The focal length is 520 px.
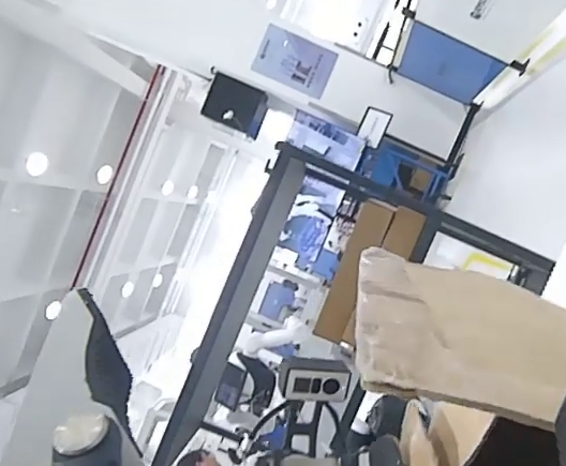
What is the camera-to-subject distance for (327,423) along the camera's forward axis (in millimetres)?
481

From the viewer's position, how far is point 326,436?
477 mm

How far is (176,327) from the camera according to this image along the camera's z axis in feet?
20.069

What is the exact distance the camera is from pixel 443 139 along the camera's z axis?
12.545ft

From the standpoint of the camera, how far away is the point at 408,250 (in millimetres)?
984
